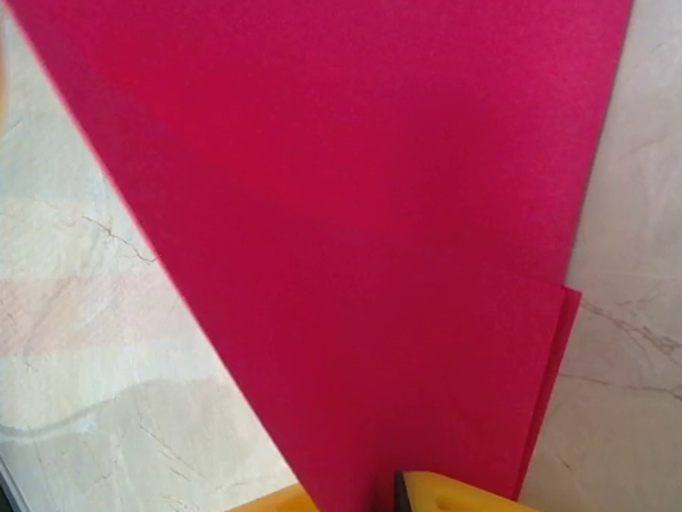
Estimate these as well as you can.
- camera depth of the paper near x=347, y=136: 3 in
- the point at x=178, y=140 camera range: 3 in
- the paper near x=347, y=136 to the point at x=338, y=351 straight line: 1 in
